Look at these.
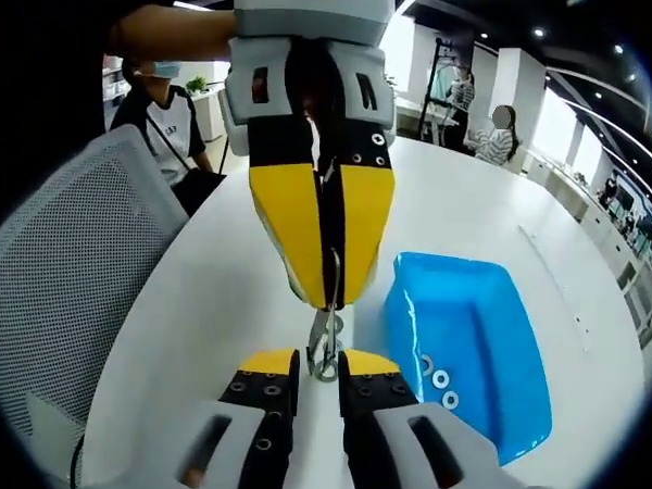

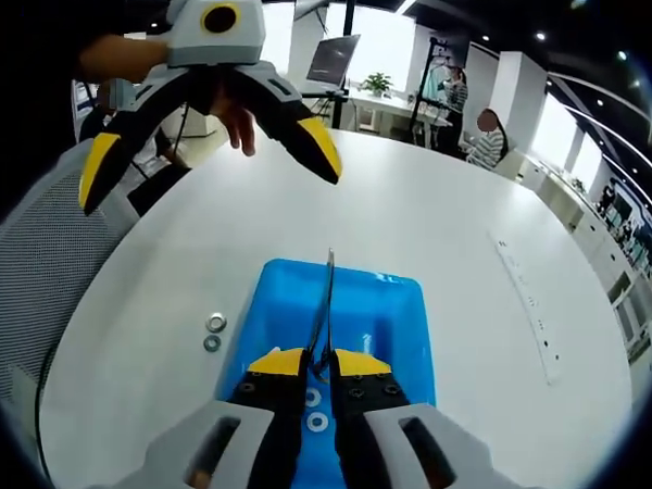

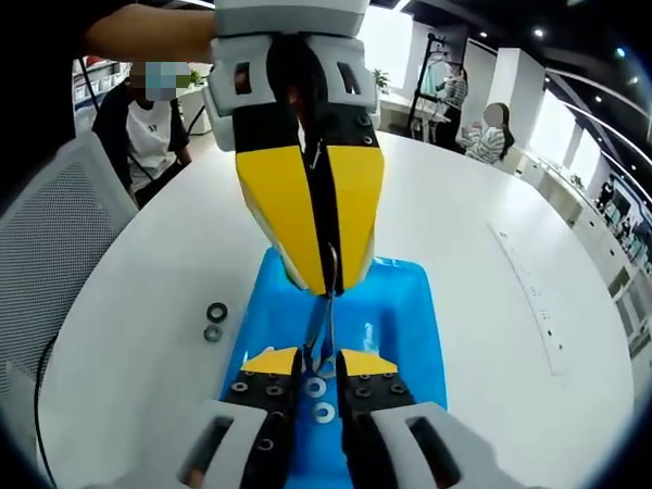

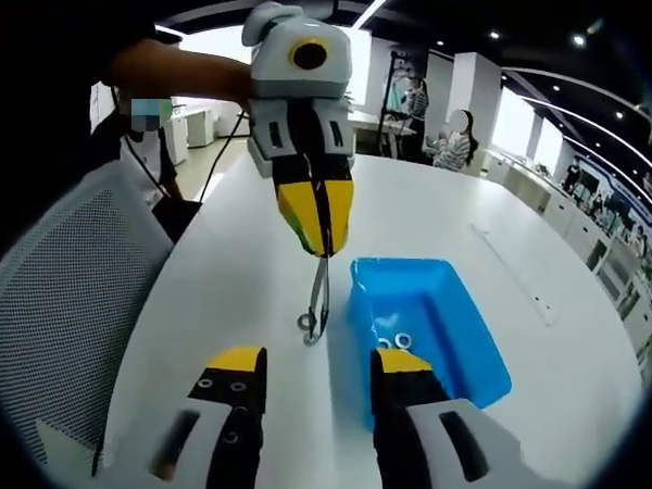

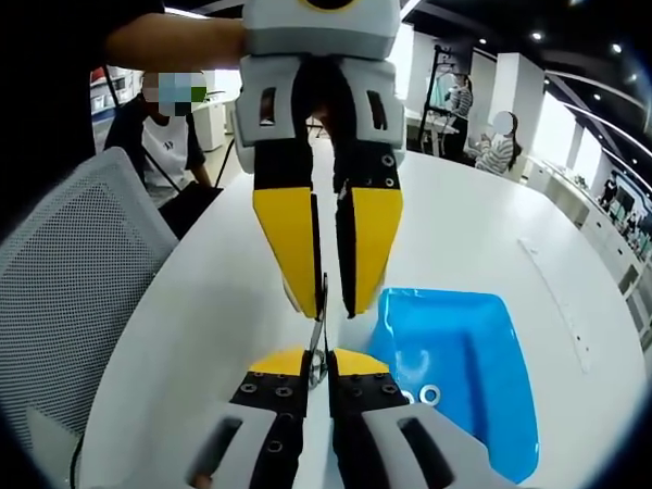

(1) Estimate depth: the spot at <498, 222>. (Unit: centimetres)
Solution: 38.1
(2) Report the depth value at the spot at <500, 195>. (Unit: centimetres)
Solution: 51.4
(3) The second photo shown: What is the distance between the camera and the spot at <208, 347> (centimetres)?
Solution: 15.9
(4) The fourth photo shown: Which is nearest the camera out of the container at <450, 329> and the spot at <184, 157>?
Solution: container at <450, 329>
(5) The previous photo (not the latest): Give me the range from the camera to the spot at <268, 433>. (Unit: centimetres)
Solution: 12.9
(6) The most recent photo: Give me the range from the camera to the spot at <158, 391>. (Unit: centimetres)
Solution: 11.9
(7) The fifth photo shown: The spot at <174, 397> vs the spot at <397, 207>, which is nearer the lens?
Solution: spot at <397, 207>
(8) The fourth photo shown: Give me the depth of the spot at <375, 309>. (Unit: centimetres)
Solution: 24.3
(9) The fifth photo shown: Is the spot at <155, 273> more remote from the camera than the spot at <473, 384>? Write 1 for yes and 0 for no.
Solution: 1
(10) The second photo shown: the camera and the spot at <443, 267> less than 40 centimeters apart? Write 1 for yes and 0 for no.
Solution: 1
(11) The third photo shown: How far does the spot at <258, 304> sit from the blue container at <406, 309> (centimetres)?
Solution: 11.4
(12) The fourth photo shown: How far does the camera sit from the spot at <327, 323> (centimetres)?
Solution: 22.5
